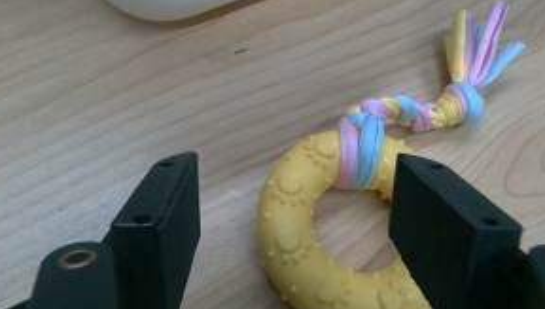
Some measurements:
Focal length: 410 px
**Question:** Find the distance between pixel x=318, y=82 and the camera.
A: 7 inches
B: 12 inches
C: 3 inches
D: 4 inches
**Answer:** A

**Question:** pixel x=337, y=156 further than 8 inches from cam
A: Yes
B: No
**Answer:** B

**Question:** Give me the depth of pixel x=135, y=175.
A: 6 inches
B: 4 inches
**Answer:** A

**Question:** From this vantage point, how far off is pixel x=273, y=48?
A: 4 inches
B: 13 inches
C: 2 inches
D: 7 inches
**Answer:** D

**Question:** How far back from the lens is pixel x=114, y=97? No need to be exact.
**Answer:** 6 inches

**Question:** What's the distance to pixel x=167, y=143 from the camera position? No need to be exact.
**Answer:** 6 inches

